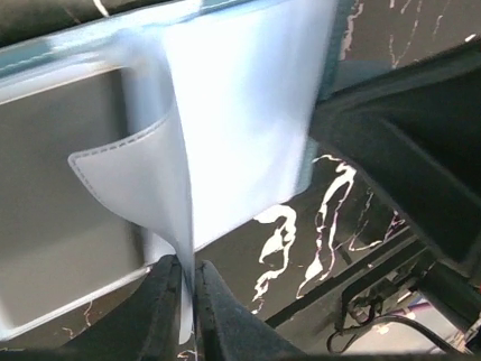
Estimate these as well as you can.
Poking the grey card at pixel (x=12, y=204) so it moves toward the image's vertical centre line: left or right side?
left
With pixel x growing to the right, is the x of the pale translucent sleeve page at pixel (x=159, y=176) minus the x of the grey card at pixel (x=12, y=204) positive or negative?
positive
